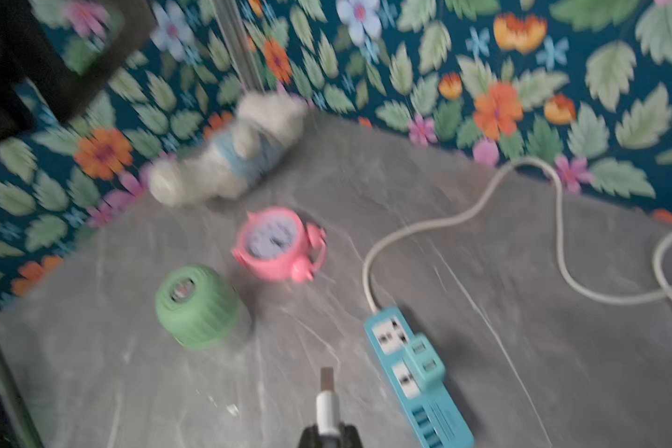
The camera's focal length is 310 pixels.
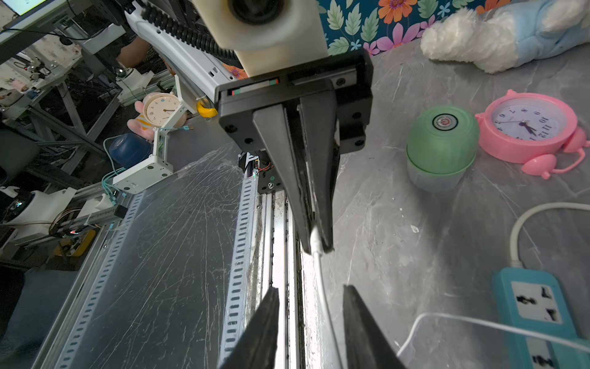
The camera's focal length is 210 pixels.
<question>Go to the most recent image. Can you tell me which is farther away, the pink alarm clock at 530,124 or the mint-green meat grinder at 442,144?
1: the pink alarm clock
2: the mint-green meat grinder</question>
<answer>1</answer>
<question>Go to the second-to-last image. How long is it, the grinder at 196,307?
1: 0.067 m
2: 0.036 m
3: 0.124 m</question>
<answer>3</answer>
